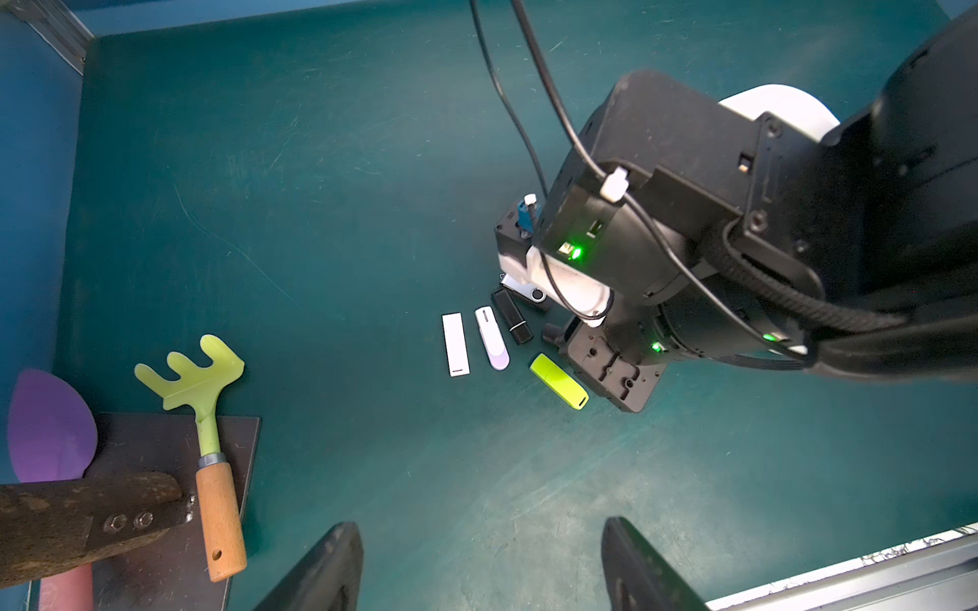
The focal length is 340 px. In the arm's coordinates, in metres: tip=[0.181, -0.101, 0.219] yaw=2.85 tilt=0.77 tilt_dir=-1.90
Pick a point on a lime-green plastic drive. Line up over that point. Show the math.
Lime-green plastic drive: at (545, 367)
Spot straight below the gripper: (476, 457)
Error right in the picture ≈ 0.062 m
Error up in the picture ≈ 0.071 m
Picture right, in the arm's axes = (cos(yaw), sin(yaw)) = (cos(2.85), sin(2.85)) = (-0.958, 0.287)
Picture up, in the arm's axes = (-sin(yaw), cos(yaw)) = (-0.287, -0.958)
Move = error right × picture right + error up × picture up = 0.062 × (-0.958, 0.287) + 0.071 × (-0.287, -0.958) = (-0.080, -0.050) m
Target = tip + move = (0.181, -0.101) + (-0.080, -0.050) = (0.101, -0.151) m
Distance to move = √((-0.080)² + (-0.050)²) = 0.094 m
Already lined up (within 0.02 m)? 0.094 ≥ 0.02, so no
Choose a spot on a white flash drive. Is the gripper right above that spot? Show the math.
White flash drive: at (490, 334)
Spot straight below the gripper: (476, 457)
Error right in the picture ≈ 0.013 m
Error up in the picture ≈ 0.100 m
Picture right, in the arm's axes = (cos(yaw), sin(yaw)) = (cos(2.85), sin(2.85)) = (-0.958, 0.287)
Picture up, in the arm's axes = (-sin(yaw), cos(yaw)) = (-0.287, -0.958)
Move = error right × picture right + error up × picture up = 0.013 × (-0.958, 0.287) + 0.100 × (-0.287, -0.958) = (-0.041, -0.092) m
Target = tip + move = (0.181, -0.101) + (-0.041, -0.092) = (0.140, -0.193) m
Distance to move = √((-0.041)² + (-0.092)²) = 0.101 m
Lined up (within 0.02 m)? 0.101 ≥ 0.02, so no
